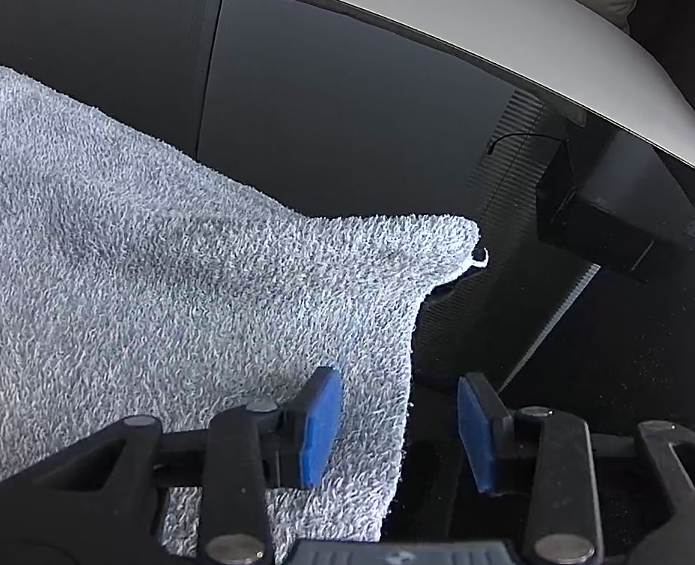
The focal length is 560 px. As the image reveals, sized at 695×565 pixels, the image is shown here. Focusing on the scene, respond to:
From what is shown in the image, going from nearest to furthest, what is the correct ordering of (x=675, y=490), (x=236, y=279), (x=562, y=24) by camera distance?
(x=675, y=490)
(x=236, y=279)
(x=562, y=24)

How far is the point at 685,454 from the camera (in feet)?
0.25

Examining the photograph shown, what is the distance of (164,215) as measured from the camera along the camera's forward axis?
7.90 inches

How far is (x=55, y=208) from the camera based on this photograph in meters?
0.19

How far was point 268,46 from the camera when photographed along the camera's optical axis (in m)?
0.33

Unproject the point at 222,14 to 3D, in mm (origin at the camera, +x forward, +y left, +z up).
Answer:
(345, 88, 180)

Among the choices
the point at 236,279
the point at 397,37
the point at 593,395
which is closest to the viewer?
the point at 236,279

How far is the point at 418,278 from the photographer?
0.21m

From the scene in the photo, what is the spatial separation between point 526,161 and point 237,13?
21.9 cm

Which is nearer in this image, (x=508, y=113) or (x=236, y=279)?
(x=236, y=279)

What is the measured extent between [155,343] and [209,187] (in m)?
0.09

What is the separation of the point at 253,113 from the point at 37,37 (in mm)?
153

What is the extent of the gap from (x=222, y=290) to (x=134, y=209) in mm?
56

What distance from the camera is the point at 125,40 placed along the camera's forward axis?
0.967ft

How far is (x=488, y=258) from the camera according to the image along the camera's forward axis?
24.8 cm

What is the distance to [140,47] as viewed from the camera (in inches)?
11.53

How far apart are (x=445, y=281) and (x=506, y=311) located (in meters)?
0.03

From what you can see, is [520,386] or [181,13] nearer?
[520,386]

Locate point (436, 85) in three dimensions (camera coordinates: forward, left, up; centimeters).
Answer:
(35.4, -5.8, 13.1)

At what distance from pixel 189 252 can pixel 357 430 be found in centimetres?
8.2

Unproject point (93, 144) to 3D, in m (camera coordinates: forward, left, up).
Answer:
(0.222, 0.112, 0.059)

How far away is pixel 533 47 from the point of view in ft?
2.06
